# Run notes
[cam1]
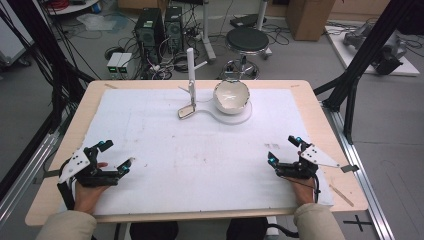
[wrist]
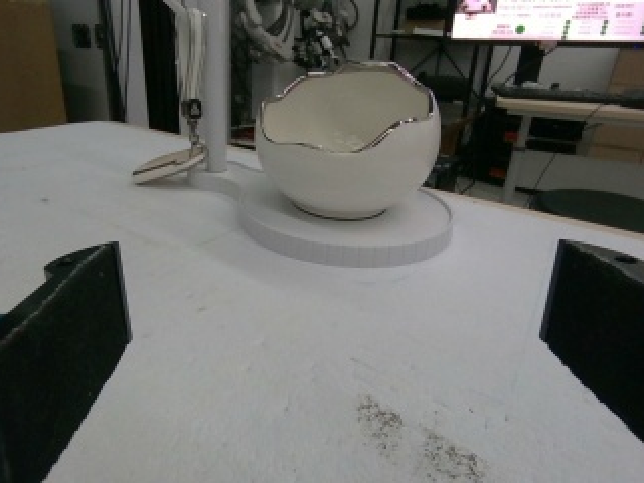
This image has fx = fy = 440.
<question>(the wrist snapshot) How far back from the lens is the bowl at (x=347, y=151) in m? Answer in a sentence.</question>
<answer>The bowl at (x=347, y=151) appears at a camera distance of 0.271 m.</answer>
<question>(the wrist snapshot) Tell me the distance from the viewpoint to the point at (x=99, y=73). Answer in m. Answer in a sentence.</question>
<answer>The point at (x=99, y=73) lies at roughly 2.167 m from the camera.</answer>
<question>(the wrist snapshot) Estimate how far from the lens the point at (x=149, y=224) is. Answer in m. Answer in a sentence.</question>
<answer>Measured from the camera, the point at (x=149, y=224) is 0.324 m away.</answer>
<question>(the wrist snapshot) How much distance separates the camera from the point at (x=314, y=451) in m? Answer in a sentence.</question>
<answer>In camera coordinates, the point at (x=314, y=451) has a depth of 0.155 m.</answer>
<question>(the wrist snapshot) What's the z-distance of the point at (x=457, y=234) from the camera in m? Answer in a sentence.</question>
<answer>As far as I can tell, the point at (x=457, y=234) is 0.348 m from the camera.</answer>
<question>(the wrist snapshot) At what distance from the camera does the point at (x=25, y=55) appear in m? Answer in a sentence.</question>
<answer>The point at (x=25, y=55) has a depth from the camera of 1.766 m.</answer>
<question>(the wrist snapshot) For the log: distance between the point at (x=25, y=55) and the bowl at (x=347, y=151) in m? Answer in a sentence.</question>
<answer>The segment joining the point at (x=25, y=55) and the bowl at (x=347, y=151) has a length of 2.109 m.</answer>
